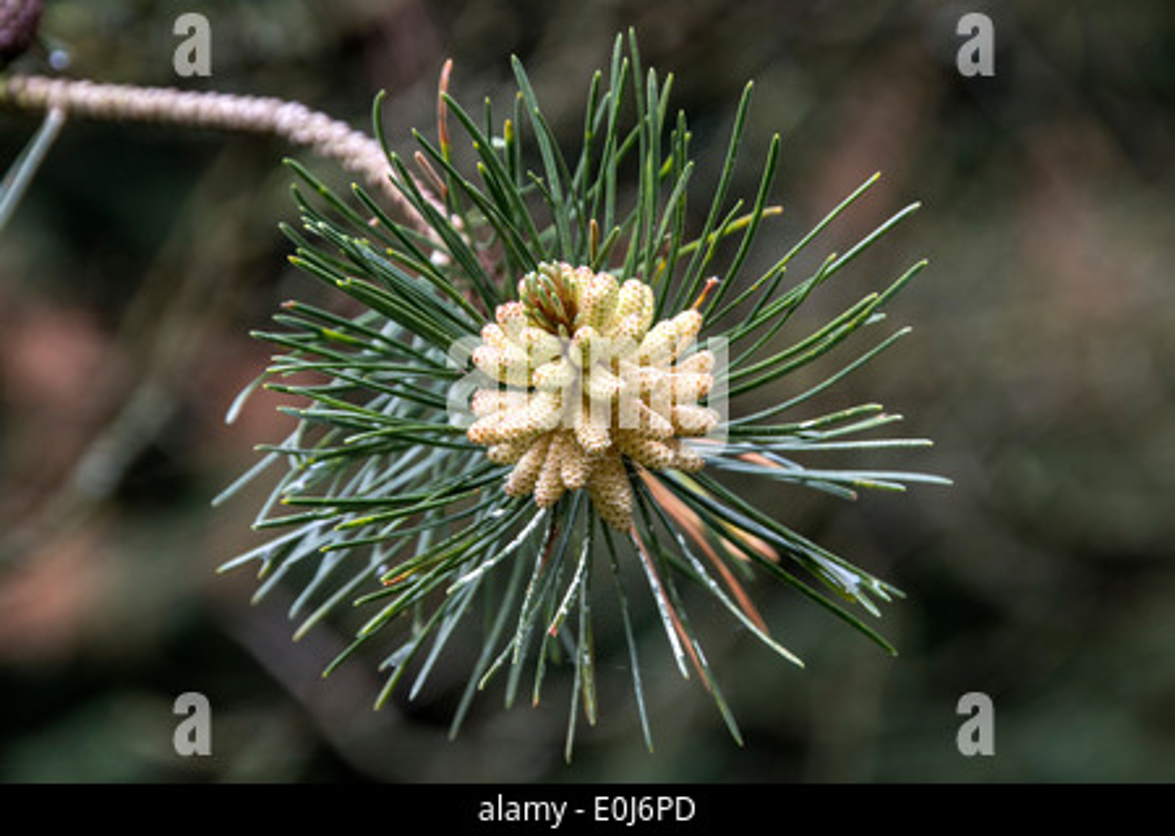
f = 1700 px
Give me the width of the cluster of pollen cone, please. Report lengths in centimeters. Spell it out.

four centimetres

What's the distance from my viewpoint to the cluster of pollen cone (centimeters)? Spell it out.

twenty-five centimetres

